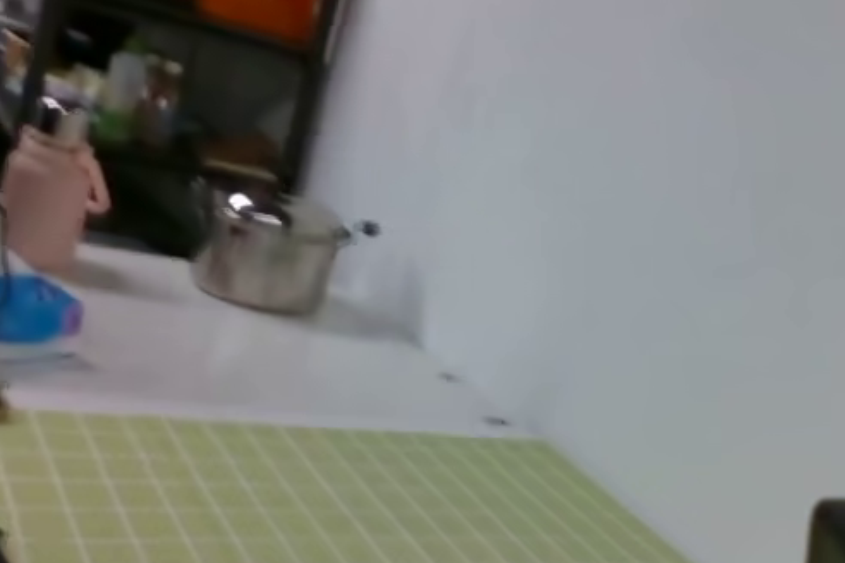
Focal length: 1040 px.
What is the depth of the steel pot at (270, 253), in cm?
154.3
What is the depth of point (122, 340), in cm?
117.6
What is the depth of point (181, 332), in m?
1.262
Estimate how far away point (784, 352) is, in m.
1.002
